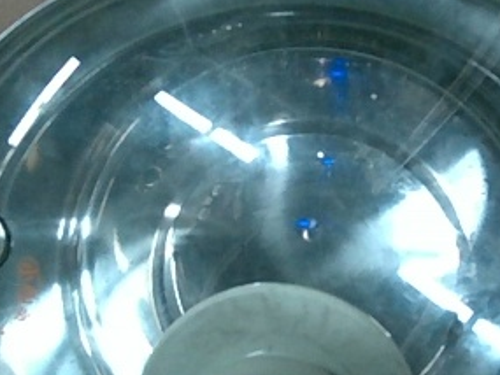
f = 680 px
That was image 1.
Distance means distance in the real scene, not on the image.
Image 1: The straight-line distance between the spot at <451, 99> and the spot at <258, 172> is 8.5cm.
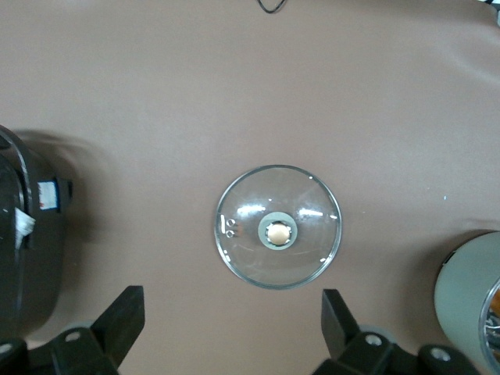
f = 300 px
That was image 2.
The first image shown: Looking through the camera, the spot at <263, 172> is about 27.3cm away.
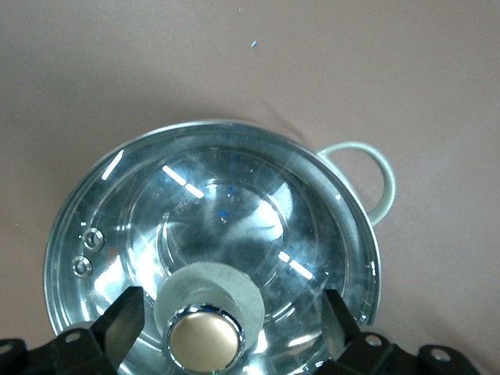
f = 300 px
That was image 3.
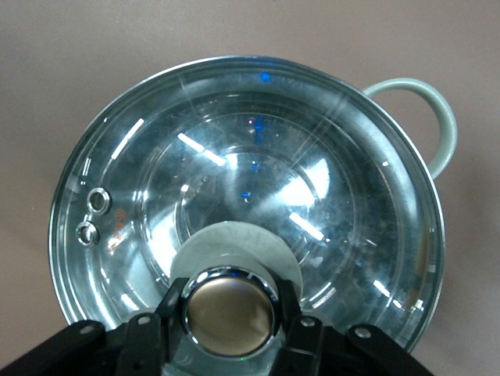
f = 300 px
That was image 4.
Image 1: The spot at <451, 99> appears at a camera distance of 22.3cm.
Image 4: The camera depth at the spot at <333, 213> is 20.9cm.
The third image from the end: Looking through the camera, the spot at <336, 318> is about 12.4cm away.
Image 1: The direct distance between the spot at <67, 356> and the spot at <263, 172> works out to 9.9cm.
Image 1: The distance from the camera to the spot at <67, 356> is 24.3cm.
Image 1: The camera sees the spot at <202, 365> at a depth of 15.6cm.
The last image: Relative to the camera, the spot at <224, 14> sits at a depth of 28.4cm.
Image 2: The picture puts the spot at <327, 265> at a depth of 57.8cm.
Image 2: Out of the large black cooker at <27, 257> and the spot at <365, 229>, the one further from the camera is the spot at <365, 229>.
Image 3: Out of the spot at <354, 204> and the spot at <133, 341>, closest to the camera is the spot at <133, 341>.
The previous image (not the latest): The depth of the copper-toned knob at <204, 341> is 16.2cm.
